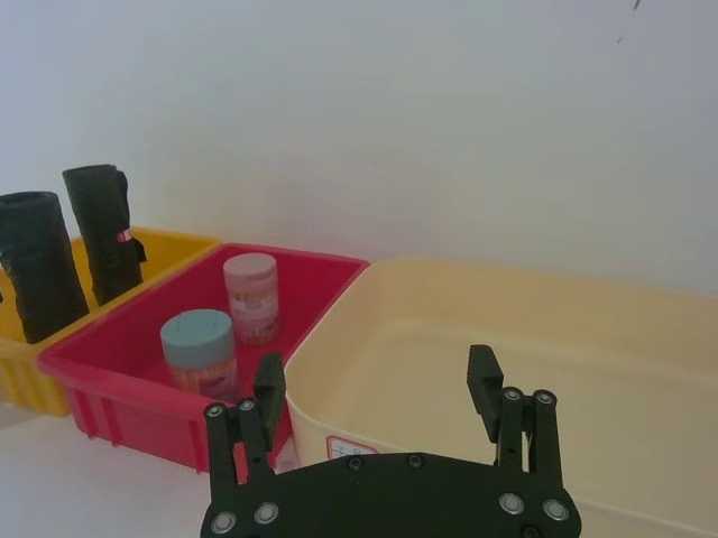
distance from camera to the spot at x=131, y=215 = 0.624 meters
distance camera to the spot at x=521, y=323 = 0.431 meters
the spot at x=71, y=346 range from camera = 0.322 meters
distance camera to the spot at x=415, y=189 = 0.480 meters
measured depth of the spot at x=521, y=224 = 0.455 meters
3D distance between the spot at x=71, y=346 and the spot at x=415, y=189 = 0.346 meters
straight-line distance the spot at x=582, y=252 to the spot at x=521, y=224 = 0.068 meters
